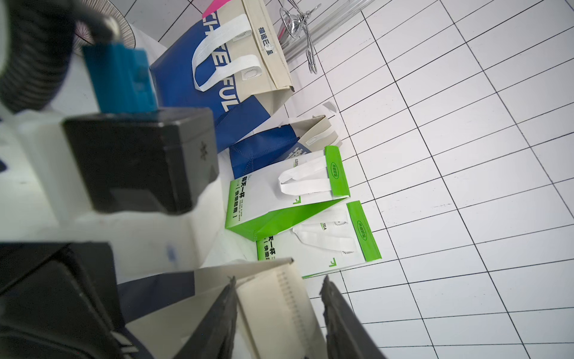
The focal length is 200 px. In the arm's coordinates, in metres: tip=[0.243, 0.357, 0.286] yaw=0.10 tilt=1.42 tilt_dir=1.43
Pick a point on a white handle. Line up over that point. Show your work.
White handle: at (232, 29)
Where the gripper would land: (280, 293)
Gap right in the picture ≈ -0.083 m
Gap up in the picture ≈ 0.368 m
Picture right, in the arm's axes = (cos(yaw), sin(yaw)) = (cos(0.10), sin(0.10)) = (0.995, 0.100)
Picture up, in the arm's axes = (-sin(yaw), cos(yaw)) = (-0.100, 0.995)
Move = gap right · picture right + gap up · picture up = -0.083 · (0.995, 0.100) + 0.368 · (-0.100, 0.995) = (-0.119, 0.358) m
New position = tip + move = (0.243, 0.357) + (-0.119, 0.358) = (0.124, 0.715) m
Distance to move = √((-0.119)² + 0.358²) = 0.377 m
Lined up before the move (within 0.02 m)? 0.377 ≥ 0.02, so no
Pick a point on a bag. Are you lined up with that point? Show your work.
Bag: at (222, 70)
Where the gripper would land: (280, 293)
Gap right in the picture ≈ -0.053 m
Gap up in the picture ≈ 0.315 m
Picture right, in the arm's axes = (cos(yaw), sin(yaw)) = (cos(0.10), sin(0.10)) = (0.995, 0.100)
Picture up, in the arm's axes = (-sin(yaw), cos(yaw)) = (-0.100, 0.995)
Move = gap right · picture right + gap up · picture up = -0.053 · (0.995, 0.100) + 0.315 · (-0.100, 0.995) = (-0.084, 0.308) m
New position = tip + move = (0.243, 0.357) + (-0.084, 0.308) = (0.159, 0.665) m
Distance to move = √((-0.084)² + 0.308²) = 0.319 m
Lined up (within 0.02 m)? 0.319 ≥ 0.02, so no
